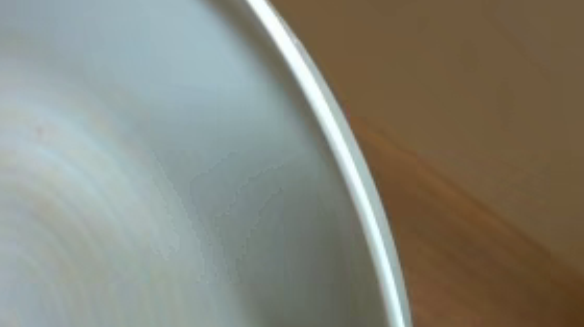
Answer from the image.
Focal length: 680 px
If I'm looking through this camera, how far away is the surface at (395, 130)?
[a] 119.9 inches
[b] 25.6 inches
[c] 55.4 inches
b

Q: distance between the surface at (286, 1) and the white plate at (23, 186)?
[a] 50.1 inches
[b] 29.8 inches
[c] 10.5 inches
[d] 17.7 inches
d

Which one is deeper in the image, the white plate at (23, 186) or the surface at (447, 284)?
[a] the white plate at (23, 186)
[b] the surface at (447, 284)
b

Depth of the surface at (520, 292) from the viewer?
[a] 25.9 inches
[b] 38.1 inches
a

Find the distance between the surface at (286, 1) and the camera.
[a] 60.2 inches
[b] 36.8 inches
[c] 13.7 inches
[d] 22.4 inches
d

